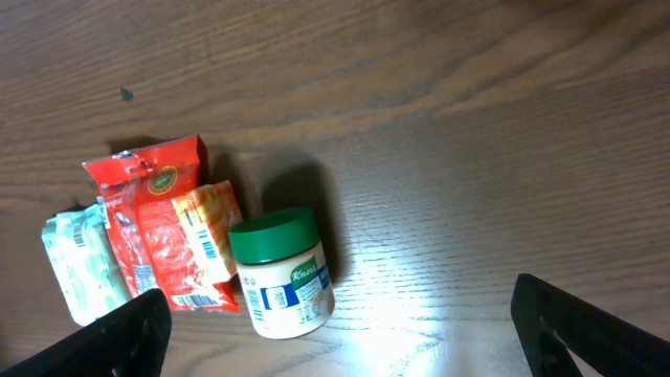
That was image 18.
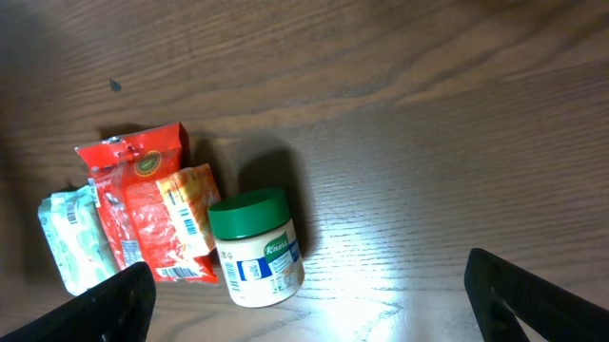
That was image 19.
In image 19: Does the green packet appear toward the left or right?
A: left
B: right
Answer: A
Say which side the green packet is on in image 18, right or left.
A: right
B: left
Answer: B
